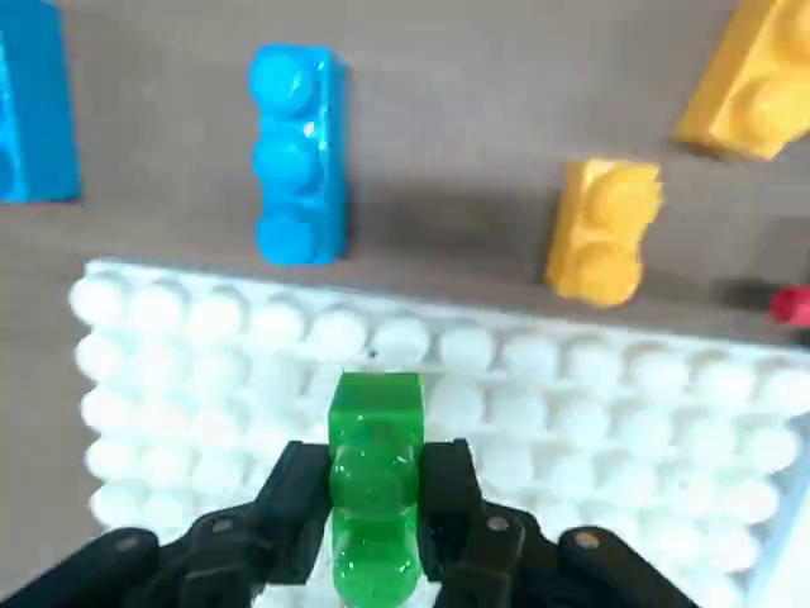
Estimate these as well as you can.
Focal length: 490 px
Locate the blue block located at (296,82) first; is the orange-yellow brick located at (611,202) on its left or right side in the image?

right

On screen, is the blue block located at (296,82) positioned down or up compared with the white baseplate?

up

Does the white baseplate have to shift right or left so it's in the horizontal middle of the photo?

left

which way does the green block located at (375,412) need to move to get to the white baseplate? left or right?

right

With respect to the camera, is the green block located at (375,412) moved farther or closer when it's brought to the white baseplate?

farther

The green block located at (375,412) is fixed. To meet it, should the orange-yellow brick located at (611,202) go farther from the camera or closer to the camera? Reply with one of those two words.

closer

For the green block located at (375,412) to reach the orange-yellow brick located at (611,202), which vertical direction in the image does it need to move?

up

